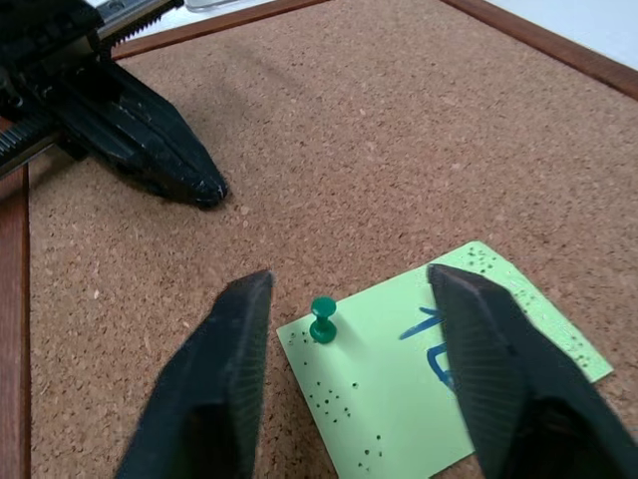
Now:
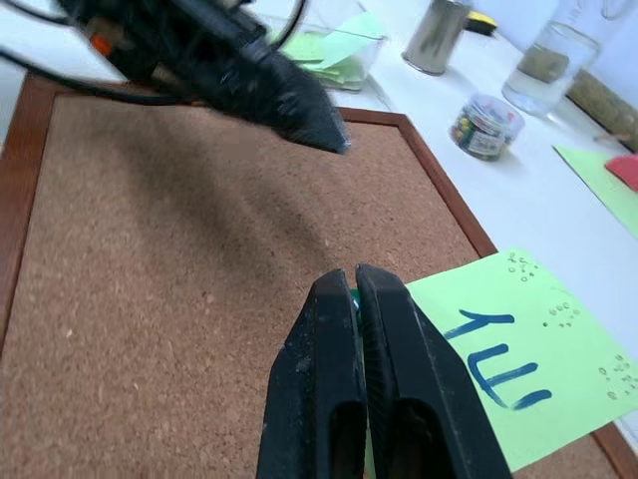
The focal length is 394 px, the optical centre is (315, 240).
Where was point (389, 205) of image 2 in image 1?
[424, 52]
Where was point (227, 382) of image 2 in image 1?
[294, 289]
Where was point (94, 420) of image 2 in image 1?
[148, 374]
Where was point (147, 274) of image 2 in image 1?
[165, 211]
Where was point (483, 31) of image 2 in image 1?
out of view
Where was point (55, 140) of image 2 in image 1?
hidden
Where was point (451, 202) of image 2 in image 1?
[500, 22]
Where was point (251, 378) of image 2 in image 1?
[322, 276]
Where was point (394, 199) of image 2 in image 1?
[427, 45]
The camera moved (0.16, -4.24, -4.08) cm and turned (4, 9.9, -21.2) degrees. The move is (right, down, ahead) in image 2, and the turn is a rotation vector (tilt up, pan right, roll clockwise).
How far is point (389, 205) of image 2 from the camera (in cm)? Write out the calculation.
Match in image 1: (424, 52)
Lens distortion: small
Corrected for the turn = (424, 52) rotated by (-4, -9.9, 21.2) degrees = (404, 128)
Disparity in y = 128 - 205 = -77 px
Pixels from centre = 128 - 240 = -112 px
Depth = (focal length · move down - pixels from centre · move ahead) / disparity = (394 · (-4.24) - (-112) · (-4.08)) / (-77) = (-1670.56 - 456.96) / (-77) = -2127.52 / (-77) = 27.6 cm
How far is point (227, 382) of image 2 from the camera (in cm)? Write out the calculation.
Match in image 1: (294, 289)
Lens distortion: small
Corrected for the turn = (294, 289) rotated by (-4, -9.9, 21.2) degrees = (203, 294)
Disparity in y = 294 - 382 = -88 px
Pixels from centre = 294 - 240 = 54 px
Depth = (focal length · move down - pixels from centre · move ahead) / disparity = (394 · (-4.24) - 54 · (-4.08)) / (-88) = (-1670.56 - (-220.32)) / (-88) = -1450.24 / (-88) = 16.5 cm
